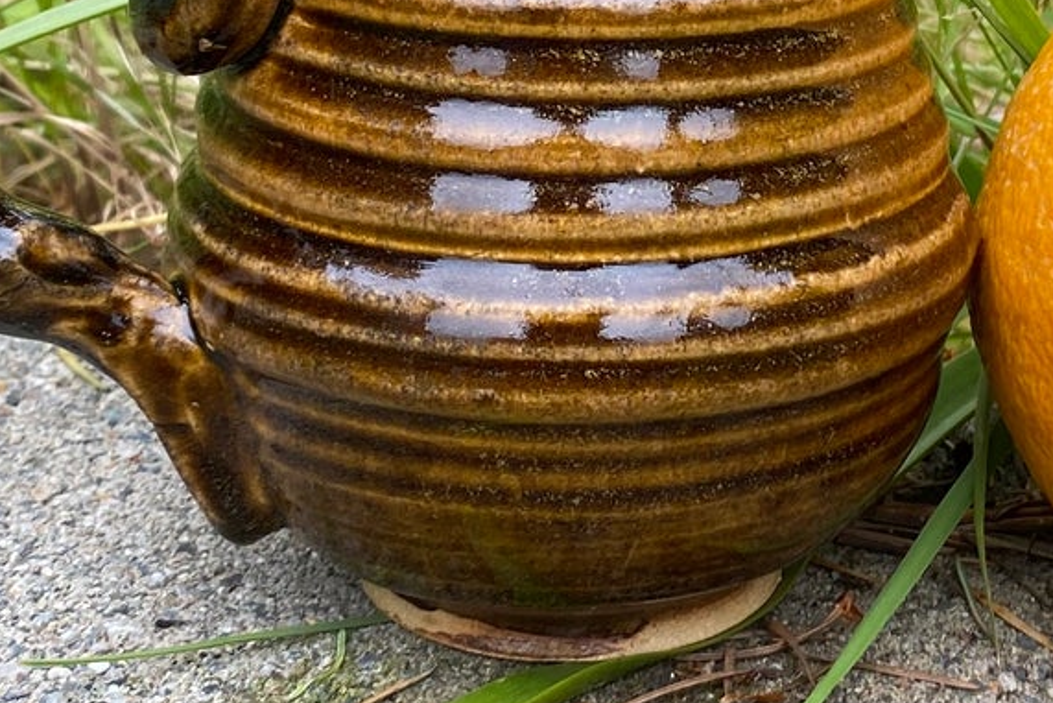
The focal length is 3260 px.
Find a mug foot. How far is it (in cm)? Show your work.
Location: (581, 641)
Edge pixels: (378, 611), (751, 622)
Size in pixels = √((751 - 378)² + (622 - 611)²) = 373 px
True size ≈ 4.3 cm
Distance = focal length × true size / size in pixels = 3260 × 4.3 / 373 = 37.6 cm
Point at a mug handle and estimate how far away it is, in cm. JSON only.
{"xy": [168, 17], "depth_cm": 34.5}
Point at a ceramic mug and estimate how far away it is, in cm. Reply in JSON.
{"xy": [467, 96], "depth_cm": 33.5}
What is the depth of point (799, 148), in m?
0.343
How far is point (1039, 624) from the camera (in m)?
0.390
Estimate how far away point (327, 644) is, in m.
0.383
